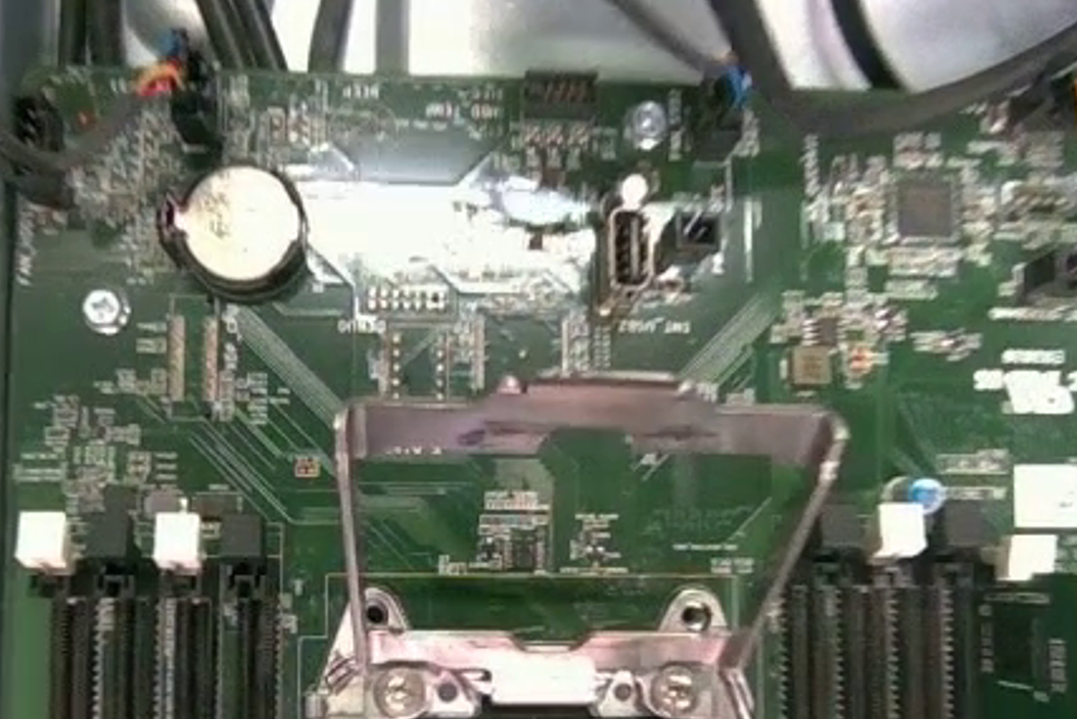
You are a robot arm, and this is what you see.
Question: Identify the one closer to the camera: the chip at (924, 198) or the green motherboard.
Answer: the green motherboard

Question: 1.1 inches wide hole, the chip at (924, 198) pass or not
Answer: yes

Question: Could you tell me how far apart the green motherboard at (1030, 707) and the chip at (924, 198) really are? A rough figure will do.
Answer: about 4 inches

